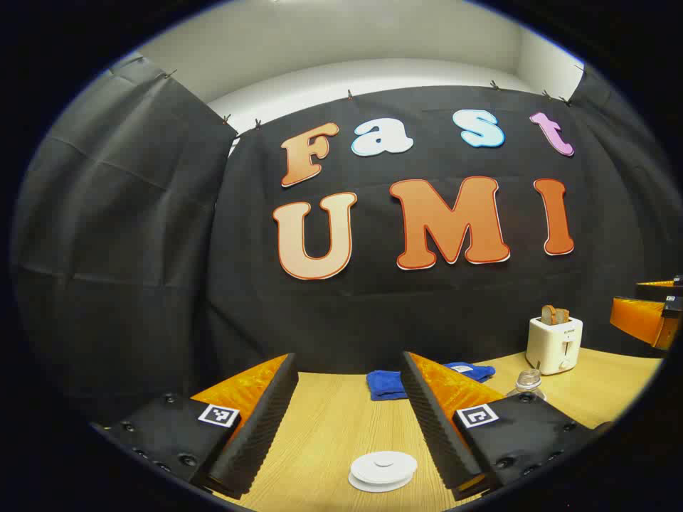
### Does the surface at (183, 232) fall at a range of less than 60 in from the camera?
yes

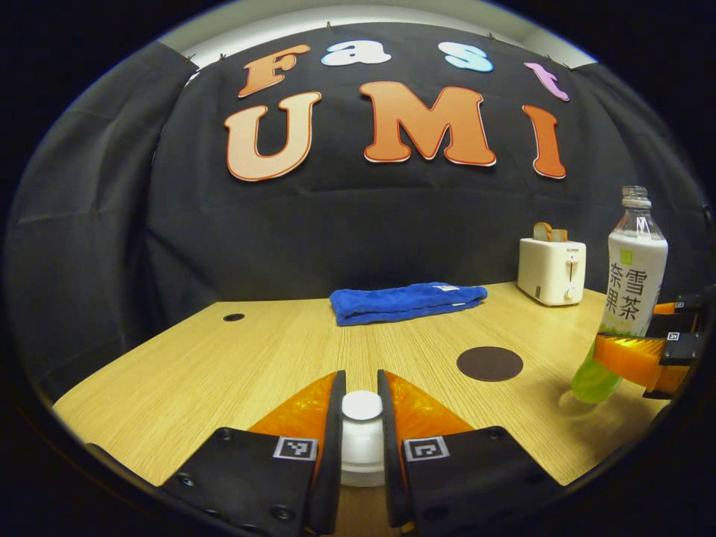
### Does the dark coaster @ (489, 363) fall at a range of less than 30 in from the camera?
yes

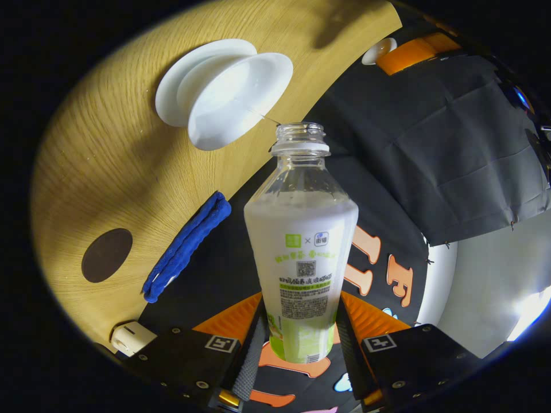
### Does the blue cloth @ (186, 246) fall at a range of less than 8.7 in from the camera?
no

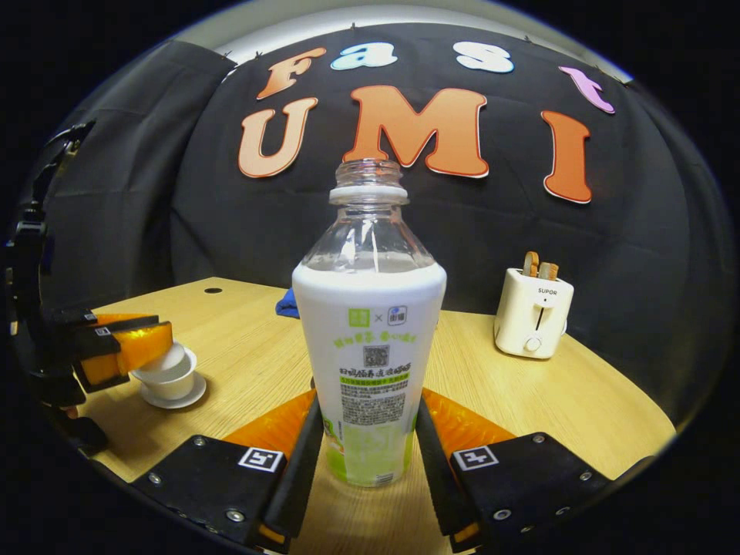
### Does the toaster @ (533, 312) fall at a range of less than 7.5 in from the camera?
no

